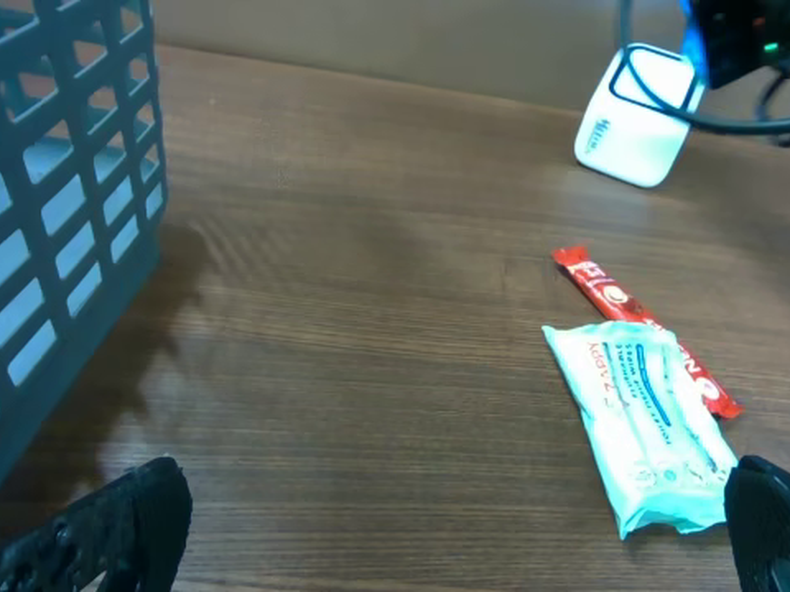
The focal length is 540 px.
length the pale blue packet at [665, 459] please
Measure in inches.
Probably 4.5 inches.

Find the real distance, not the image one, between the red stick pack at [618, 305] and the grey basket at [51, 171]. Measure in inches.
About 11.8 inches.

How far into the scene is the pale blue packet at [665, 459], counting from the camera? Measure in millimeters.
That's 253 millimeters.

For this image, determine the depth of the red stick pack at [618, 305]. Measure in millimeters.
The depth is 350 millimeters.

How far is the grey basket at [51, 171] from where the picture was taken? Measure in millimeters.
The depth is 190 millimeters.

